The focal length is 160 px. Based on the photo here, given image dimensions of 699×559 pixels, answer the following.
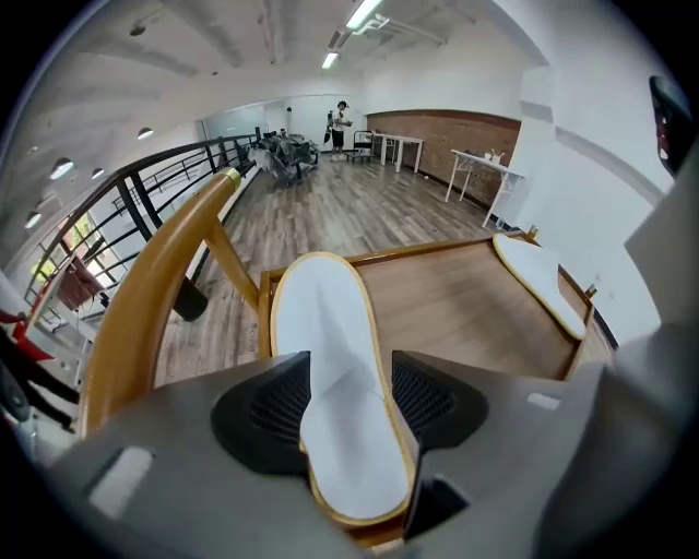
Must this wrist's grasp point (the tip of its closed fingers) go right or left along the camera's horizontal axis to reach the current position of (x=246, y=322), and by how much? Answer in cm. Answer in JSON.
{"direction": "left", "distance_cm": 62.1}

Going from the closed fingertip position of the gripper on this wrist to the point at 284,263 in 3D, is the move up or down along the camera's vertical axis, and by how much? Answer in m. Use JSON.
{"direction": "up", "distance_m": 0.135}

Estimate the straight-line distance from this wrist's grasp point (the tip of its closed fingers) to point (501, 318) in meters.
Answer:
0.504

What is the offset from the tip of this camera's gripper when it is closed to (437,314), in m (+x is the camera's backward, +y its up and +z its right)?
(-0.279, -0.052, 0.214)

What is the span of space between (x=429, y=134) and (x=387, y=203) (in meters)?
2.300

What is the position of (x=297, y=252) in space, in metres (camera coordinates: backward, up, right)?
(-1.293, 0.176, -0.434)

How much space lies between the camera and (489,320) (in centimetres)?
36.7

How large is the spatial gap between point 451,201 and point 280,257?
251.9cm

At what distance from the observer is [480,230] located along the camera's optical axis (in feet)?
5.324

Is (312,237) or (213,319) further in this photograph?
(312,237)

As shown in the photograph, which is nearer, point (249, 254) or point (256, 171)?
point (249, 254)

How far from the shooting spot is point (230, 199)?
2043mm

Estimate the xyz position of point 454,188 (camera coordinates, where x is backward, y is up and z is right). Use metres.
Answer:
(-2.511, 1.574, 1.894)

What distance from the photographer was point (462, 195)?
2.167m

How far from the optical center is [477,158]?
1.348 meters

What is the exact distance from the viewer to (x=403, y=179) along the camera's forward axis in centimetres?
279.7

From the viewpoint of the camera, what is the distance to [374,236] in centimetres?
145.7

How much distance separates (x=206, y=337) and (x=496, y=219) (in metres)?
3.253

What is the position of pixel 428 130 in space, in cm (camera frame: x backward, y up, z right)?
(-250.5, 291.9, 157.0)

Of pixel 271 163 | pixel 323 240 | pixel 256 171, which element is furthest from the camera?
pixel 256 171

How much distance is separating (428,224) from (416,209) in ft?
1.234

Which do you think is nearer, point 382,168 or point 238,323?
point 238,323

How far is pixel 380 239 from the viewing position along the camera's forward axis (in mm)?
1422

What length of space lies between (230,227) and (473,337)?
87.58 inches

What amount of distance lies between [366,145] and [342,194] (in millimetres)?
2574

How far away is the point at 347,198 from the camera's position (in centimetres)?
207.6

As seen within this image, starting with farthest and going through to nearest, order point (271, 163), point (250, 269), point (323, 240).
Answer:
point (271, 163)
point (323, 240)
point (250, 269)
